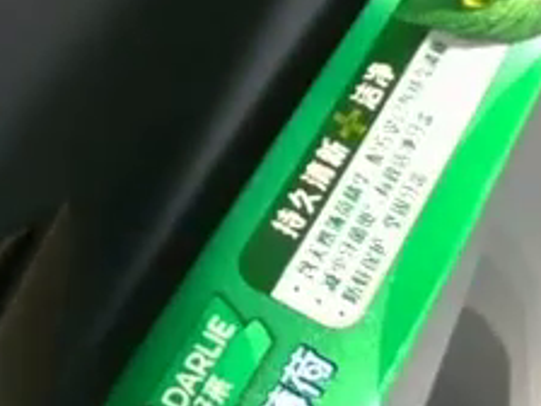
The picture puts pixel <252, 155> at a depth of 17.6cm.
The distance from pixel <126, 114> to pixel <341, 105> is 6.5cm.
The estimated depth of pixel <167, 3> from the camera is 19.0cm.
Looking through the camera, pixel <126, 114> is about 17.8cm away.
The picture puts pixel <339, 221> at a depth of 12.0cm.
